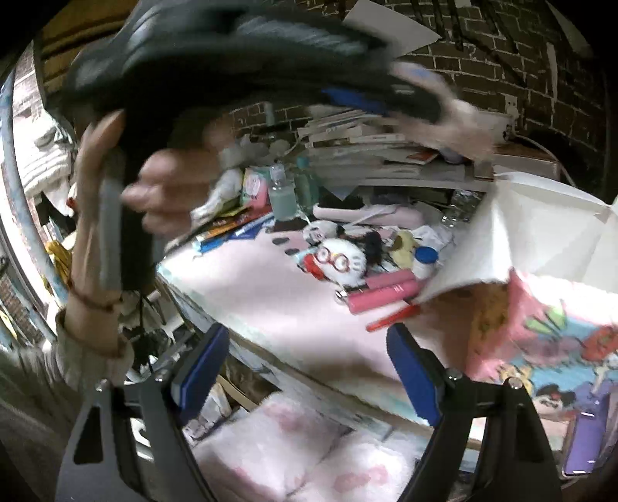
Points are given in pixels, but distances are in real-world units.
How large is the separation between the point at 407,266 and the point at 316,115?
453 millimetres

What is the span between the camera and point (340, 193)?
0.402 m

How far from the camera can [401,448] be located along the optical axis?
213 millimetres

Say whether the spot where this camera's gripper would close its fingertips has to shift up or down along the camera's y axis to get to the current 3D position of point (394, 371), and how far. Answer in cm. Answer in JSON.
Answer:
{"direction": "down", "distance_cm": 6.1}

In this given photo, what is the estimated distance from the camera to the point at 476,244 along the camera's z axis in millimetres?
122

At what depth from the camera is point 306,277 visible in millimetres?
311

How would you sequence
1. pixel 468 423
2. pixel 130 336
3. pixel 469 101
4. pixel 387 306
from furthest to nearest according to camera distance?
pixel 130 336 → pixel 469 101 → pixel 387 306 → pixel 468 423

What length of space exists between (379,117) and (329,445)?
619 mm

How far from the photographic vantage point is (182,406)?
0.207 feet

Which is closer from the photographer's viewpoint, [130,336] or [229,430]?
[229,430]

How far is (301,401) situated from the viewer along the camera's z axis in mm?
325

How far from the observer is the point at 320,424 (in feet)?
1.090

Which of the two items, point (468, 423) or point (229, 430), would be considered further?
point (229, 430)

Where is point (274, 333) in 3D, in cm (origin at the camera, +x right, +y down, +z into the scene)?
(-3.6, 7.7, 24.3)

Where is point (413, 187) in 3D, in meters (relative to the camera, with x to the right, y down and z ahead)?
(0.198, -0.141, 0.405)

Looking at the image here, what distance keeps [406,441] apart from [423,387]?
199 mm

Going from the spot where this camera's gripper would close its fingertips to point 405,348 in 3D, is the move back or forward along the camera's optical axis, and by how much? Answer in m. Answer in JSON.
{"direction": "back", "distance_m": 0.034}

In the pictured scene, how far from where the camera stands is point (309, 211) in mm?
452

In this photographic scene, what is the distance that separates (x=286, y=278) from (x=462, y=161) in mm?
376

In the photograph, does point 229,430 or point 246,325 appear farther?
point 229,430

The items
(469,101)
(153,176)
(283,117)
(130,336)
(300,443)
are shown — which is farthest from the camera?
(130,336)

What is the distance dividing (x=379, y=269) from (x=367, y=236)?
0.168 feet

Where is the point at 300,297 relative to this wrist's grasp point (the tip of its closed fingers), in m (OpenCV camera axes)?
(-0.011, 0.006, 0.153)

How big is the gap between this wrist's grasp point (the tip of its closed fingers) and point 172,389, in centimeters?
8.1

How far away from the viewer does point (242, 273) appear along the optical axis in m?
0.336

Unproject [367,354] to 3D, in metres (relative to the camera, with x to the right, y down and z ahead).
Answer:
(0.055, 0.087, 0.206)

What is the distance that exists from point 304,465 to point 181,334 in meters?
0.688
